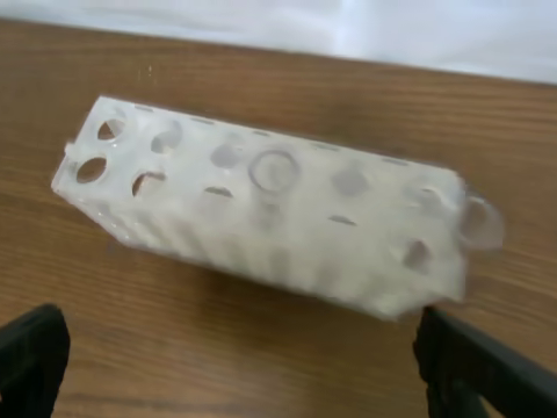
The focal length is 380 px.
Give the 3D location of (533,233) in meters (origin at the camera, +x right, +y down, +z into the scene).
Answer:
(0.164, 0.016, 0.262)

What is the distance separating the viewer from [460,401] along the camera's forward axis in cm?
8.7

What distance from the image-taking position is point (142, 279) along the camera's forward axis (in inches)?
9.65

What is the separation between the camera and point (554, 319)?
9.53 inches

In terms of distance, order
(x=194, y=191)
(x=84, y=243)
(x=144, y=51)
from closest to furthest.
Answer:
(x=194, y=191), (x=84, y=243), (x=144, y=51)

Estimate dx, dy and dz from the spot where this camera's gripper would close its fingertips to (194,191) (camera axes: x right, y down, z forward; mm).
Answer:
(-29, -40, 74)

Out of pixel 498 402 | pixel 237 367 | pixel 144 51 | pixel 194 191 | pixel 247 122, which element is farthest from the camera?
pixel 144 51

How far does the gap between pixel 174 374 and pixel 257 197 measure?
129 millimetres

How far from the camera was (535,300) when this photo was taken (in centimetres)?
24.6

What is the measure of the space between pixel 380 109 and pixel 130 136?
194 millimetres

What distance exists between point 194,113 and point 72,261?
14.2 cm

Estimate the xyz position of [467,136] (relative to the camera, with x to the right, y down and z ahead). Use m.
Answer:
(0.135, -0.053, 0.289)

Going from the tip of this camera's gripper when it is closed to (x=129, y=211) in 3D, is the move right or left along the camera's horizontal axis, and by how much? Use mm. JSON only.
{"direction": "left", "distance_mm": 63}

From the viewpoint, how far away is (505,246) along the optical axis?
0.258 meters

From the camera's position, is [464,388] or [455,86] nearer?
[464,388]

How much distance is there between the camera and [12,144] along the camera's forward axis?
0.927 feet

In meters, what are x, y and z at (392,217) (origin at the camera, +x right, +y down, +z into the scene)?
(0.048, 0.004, 0.167)

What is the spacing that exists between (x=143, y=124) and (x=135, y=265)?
0.367ft

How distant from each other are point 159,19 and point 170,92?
65 mm

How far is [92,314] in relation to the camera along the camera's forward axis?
0.235m

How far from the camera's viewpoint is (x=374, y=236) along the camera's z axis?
166 millimetres

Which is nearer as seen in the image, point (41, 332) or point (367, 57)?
point (41, 332)

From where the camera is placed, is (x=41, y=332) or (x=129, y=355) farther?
(x=129, y=355)

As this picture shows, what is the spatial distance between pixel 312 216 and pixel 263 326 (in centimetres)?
10.0

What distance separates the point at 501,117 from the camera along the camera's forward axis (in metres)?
0.296

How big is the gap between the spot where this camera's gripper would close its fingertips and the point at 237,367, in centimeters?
14.4

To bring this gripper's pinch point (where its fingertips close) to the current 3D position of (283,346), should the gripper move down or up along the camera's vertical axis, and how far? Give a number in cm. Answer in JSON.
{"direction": "down", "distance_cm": 5.2}
